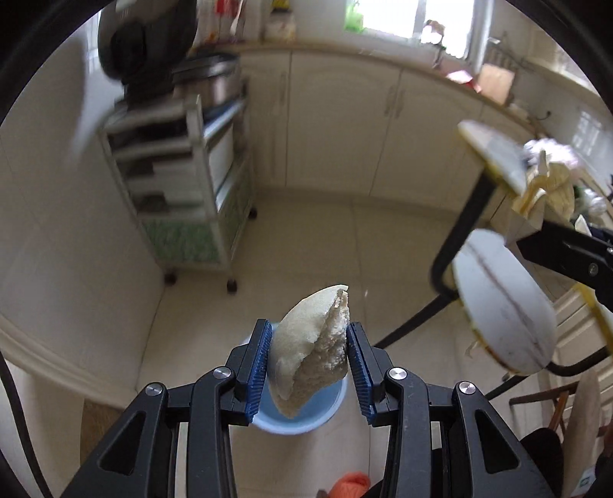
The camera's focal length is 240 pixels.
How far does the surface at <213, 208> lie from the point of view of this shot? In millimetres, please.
712
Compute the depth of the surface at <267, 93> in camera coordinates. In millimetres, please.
804
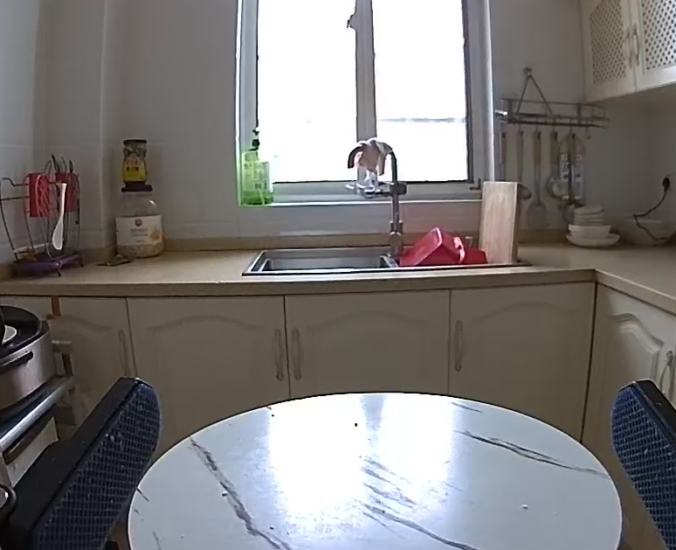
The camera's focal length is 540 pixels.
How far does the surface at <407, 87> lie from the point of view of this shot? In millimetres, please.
1973
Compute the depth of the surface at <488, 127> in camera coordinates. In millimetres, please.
1897
